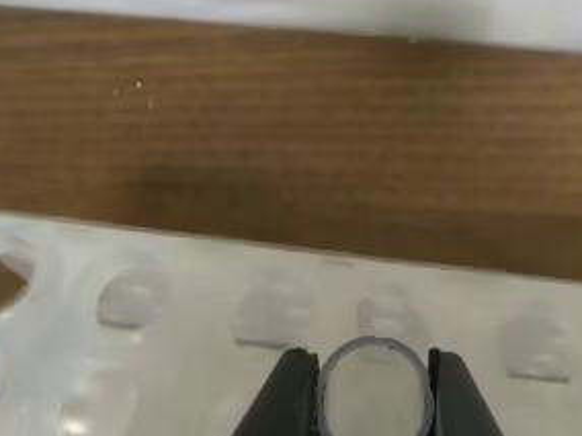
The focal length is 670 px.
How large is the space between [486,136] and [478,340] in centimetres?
14.0

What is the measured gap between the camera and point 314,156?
0.27m

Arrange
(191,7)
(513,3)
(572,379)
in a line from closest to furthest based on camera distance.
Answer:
(572,379)
(513,3)
(191,7)

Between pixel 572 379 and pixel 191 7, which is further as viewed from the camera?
pixel 191 7

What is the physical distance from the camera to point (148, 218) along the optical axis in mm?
267

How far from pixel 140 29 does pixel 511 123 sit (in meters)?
0.17

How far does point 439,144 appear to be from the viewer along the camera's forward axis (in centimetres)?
26.5

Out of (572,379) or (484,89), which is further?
(484,89)

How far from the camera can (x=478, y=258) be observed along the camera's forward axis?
0.797ft

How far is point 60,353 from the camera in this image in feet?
0.49

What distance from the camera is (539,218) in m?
0.25

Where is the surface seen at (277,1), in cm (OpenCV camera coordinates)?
(-0.5, -9.3, 28.6)

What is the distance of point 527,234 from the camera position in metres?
0.24

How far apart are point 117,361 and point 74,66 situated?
19.1 cm

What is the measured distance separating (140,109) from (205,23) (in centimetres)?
5.1

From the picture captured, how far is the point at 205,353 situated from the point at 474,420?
0.09 meters

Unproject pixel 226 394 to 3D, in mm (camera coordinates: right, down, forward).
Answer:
(-13, 37, 144)

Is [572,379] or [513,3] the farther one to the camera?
[513,3]

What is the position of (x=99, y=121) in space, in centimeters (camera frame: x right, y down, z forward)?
(-7.9, -4.0, 28.9)

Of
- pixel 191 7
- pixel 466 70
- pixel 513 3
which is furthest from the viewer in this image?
pixel 191 7

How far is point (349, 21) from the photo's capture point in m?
0.29

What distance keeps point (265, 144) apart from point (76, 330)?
139 mm

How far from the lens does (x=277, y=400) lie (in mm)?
78
